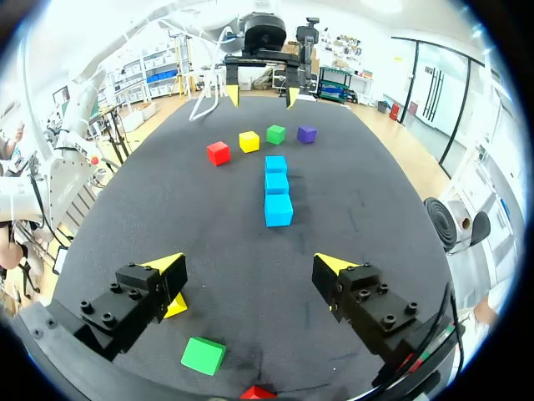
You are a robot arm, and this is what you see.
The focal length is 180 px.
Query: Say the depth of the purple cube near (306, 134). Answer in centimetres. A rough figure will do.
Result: 36 cm
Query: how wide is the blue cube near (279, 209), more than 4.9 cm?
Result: no
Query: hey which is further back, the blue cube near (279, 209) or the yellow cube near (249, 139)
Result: the yellow cube
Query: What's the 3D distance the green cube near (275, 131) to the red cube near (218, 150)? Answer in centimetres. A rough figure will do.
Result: 13 cm
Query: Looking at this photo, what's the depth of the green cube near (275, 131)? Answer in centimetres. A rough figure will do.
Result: 35 cm
